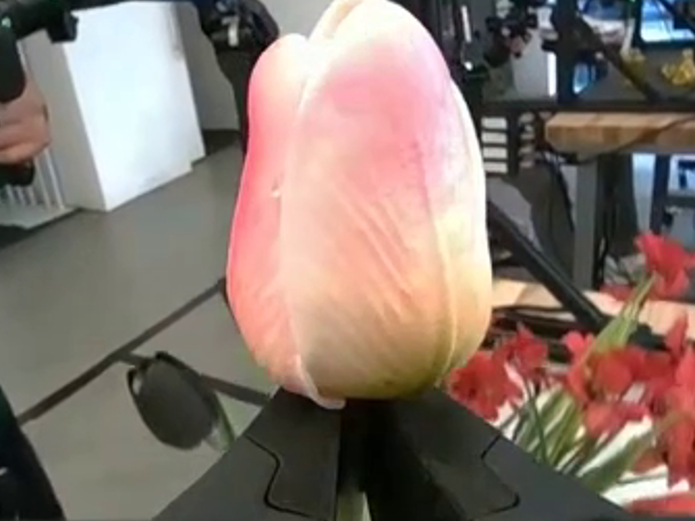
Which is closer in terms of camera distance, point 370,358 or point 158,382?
point 370,358

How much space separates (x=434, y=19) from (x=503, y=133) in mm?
1250

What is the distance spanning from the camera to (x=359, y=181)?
0.078 metres

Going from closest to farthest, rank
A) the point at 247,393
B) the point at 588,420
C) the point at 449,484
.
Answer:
1. the point at 449,484
2. the point at 588,420
3. the point at 247,393

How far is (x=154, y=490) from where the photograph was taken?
6.234 ft

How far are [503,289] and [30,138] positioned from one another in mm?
619

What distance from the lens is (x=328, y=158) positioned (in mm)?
77

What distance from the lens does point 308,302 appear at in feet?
0.264

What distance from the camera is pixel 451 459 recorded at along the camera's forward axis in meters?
0.071

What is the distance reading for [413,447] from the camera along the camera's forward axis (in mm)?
75

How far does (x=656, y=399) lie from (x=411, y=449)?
23.7cm

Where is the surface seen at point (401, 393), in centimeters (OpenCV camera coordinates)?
(0.7, 1.7, 8.6)

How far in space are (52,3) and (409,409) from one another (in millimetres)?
573

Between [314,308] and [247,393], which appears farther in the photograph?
[247,393]

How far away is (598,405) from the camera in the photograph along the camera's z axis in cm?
28.8

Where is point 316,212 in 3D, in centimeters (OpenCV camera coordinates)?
(-0.4, -0.5, 7.8)

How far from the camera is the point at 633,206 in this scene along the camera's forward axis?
1.953 meters

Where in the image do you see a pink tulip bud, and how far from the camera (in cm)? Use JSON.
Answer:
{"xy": [359, 204], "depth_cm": 7.8}
